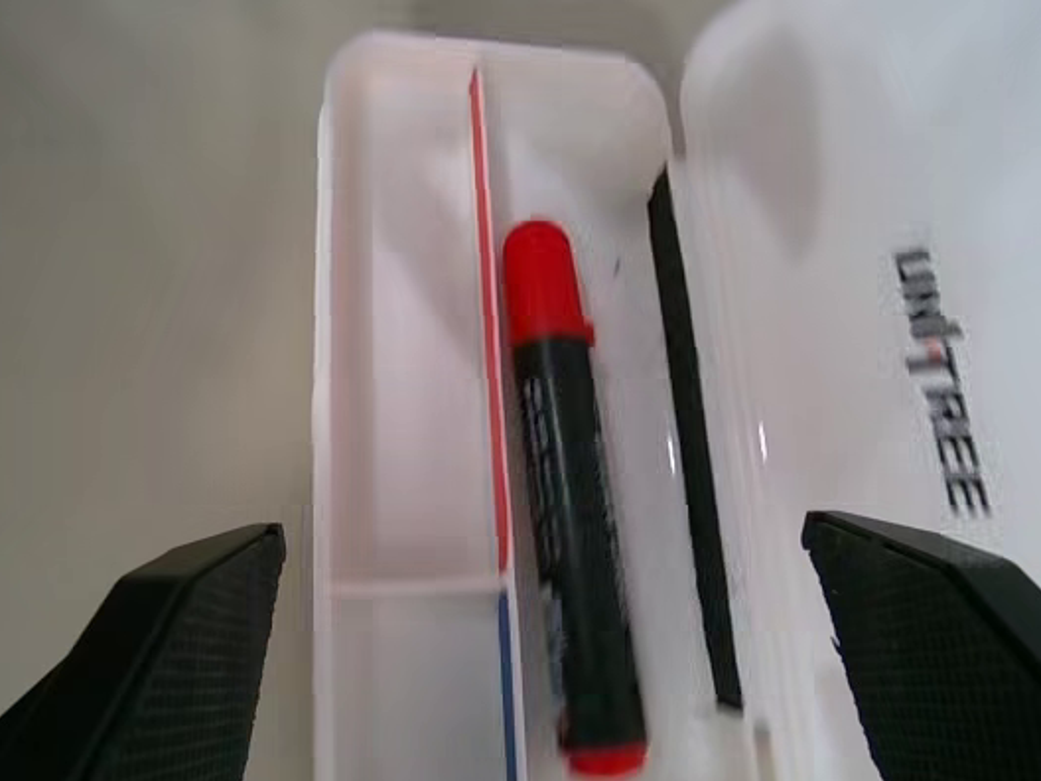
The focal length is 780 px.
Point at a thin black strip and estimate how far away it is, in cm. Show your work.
Location: (667, 255)
Endpoints: (658, 181), (728, 707)
Span in the image = sqrt((728 - 658)^2 + (707 - 181)^2) = 531 px
True span: about 12.7 cm
Distance from the camera = focal length * true span / span in the image = 780 * 12.7 / 531 = 18.7 cm
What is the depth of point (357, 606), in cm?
16.9
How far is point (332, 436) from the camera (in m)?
0.177
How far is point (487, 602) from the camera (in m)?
0.172
